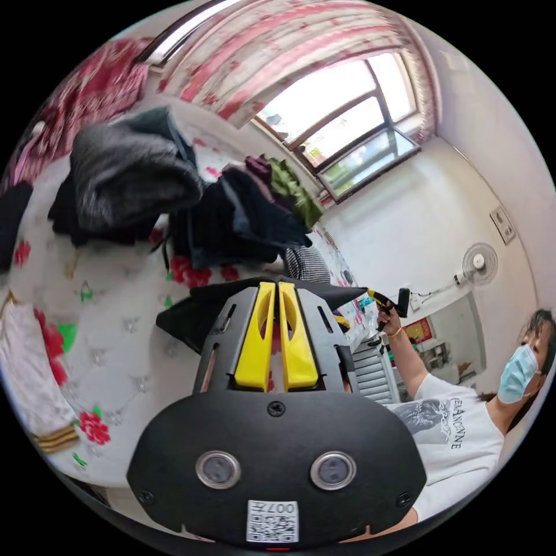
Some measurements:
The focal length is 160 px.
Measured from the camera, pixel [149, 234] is forty-four centimetres away.
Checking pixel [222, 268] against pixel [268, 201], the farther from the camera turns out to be pixel [222, 268].
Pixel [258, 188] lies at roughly forty-three centimetres from the camera.
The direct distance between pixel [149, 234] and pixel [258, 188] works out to forty centimetres.
